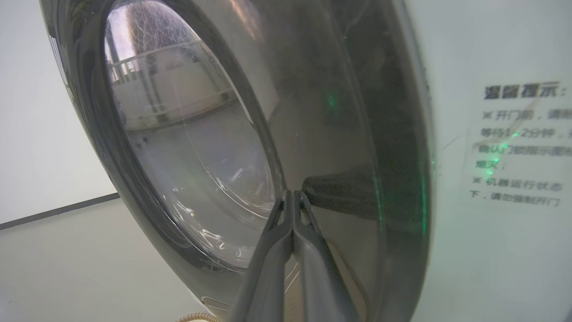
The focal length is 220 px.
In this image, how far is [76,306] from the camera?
0.619m

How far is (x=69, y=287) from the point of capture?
2.251ft

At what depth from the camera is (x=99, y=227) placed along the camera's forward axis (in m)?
0.989

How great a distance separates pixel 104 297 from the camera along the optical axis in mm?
635

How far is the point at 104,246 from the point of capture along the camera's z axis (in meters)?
0.866

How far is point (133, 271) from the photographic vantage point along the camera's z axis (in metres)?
0.713

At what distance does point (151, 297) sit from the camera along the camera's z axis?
2.022 feet
